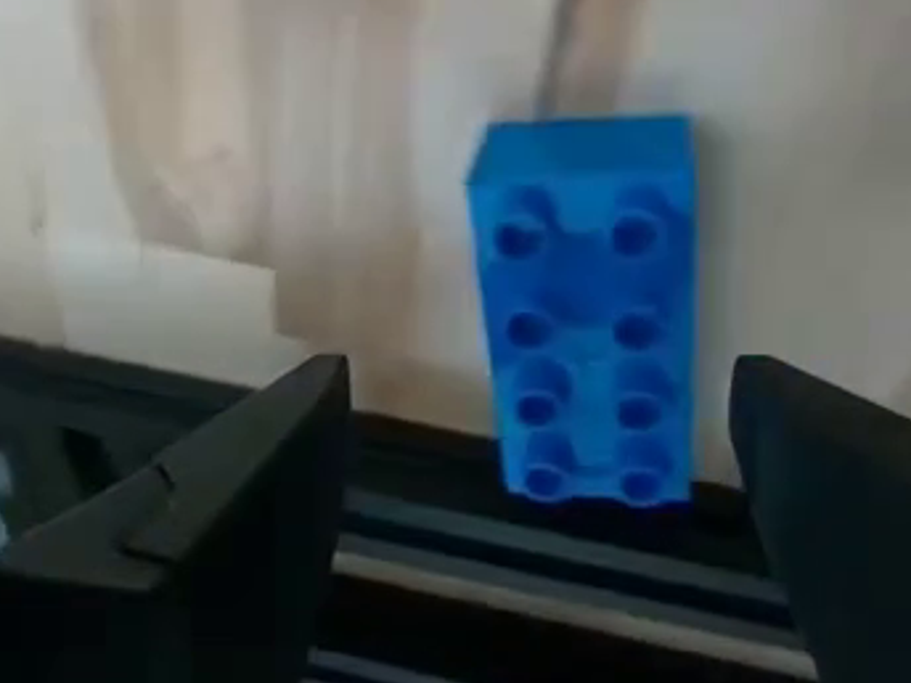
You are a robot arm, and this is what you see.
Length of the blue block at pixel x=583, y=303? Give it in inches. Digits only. 2.6
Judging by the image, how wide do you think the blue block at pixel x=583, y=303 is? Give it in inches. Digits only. 1.2
